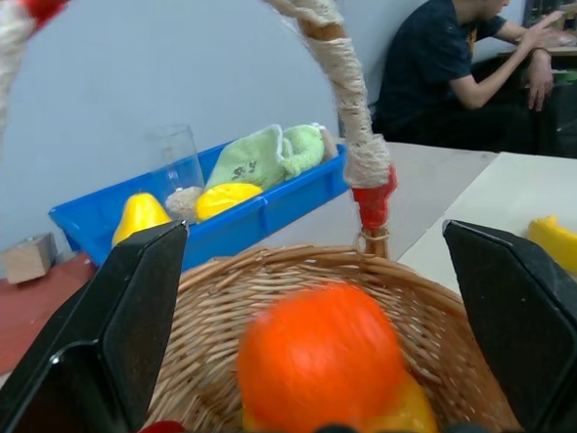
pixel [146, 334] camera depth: 0.073 metres
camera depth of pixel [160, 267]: 0.083 metres
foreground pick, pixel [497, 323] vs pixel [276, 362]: pixel [497, 323]
